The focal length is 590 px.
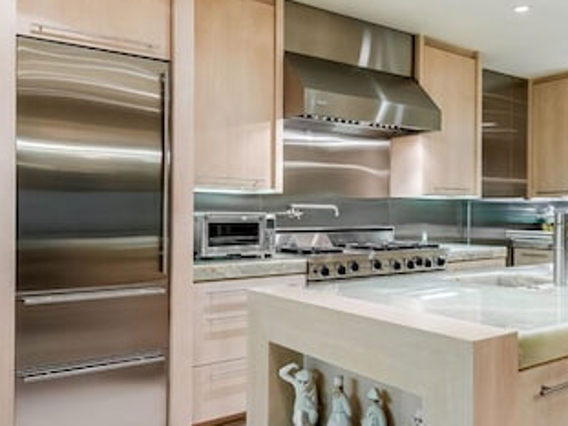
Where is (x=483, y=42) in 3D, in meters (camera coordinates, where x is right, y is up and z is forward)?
(1.57, 1.34, 4.48)

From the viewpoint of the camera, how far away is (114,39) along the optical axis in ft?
9.61

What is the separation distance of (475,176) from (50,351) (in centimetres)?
341

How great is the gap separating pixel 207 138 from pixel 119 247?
33.6 inches

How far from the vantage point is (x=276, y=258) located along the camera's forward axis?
11.3 feet

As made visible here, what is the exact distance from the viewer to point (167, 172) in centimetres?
301

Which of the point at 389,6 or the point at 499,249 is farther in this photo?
the point at 499,249

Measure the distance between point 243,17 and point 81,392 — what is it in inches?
86.2

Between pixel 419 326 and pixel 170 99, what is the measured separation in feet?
7.10

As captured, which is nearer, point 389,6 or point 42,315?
point 42,315

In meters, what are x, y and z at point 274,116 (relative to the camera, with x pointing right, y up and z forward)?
(-0.03, 0.58, 3.64)

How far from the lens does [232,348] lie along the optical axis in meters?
3.23

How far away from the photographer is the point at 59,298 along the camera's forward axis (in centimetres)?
276

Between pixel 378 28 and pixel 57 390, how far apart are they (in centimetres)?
303

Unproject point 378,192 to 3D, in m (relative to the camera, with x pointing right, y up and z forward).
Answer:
(0.76, 0.16, 4.56)

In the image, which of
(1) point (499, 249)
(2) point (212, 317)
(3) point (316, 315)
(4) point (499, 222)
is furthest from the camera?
(4) point (499, 222)

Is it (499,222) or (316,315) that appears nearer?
(316,315)

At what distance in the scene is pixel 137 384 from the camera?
2.95 metres

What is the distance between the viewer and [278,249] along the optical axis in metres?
4.06

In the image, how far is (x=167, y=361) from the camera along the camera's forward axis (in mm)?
3021

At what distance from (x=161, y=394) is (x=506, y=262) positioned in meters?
3.10

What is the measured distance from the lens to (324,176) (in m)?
4.30

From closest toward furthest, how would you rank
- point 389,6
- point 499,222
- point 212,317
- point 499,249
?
point 212,317 < point 389,6 < point 499,249 < point 499,222
